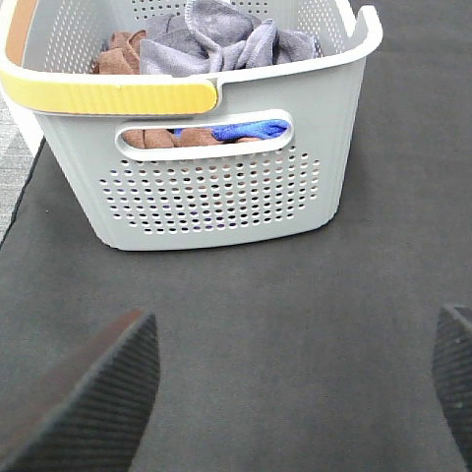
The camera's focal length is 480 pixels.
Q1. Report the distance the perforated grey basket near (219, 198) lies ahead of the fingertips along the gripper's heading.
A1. 26.8 cm

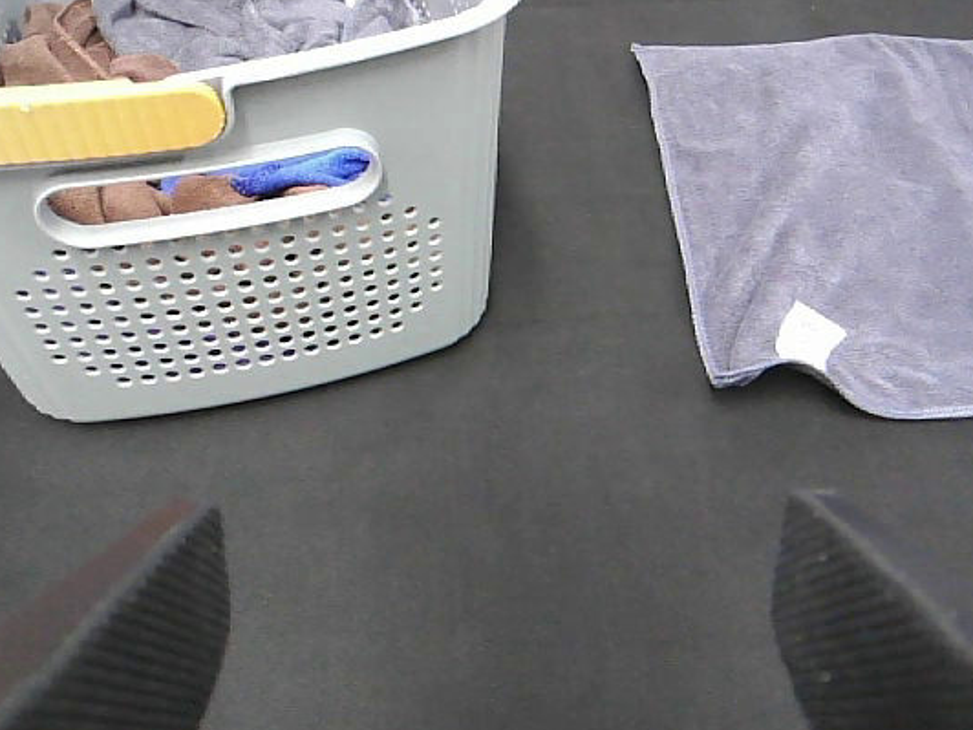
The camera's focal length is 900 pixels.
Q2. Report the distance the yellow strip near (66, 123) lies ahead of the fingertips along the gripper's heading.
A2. 19.0 cm

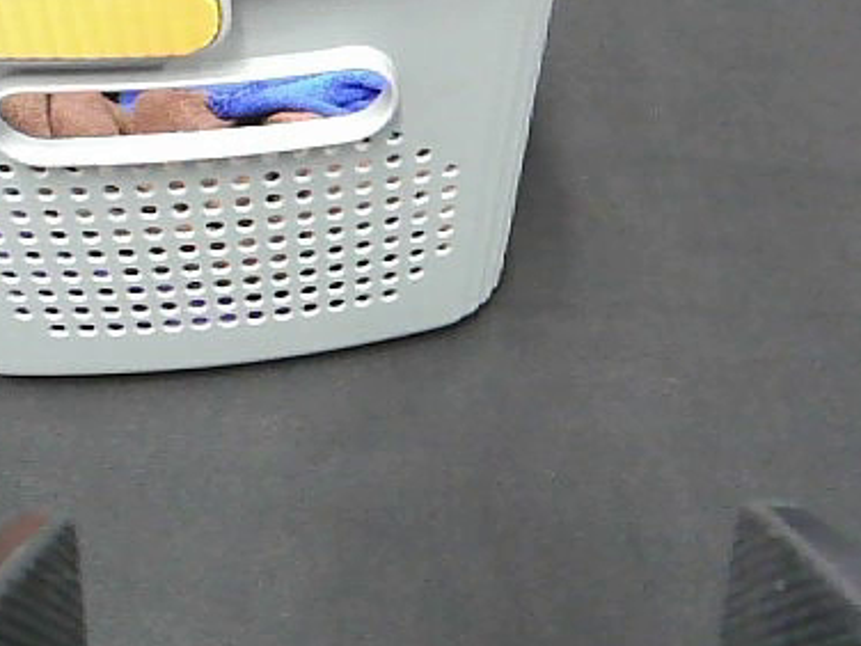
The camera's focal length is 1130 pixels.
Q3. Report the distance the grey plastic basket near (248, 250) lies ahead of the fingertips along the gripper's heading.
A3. 27.0 cm

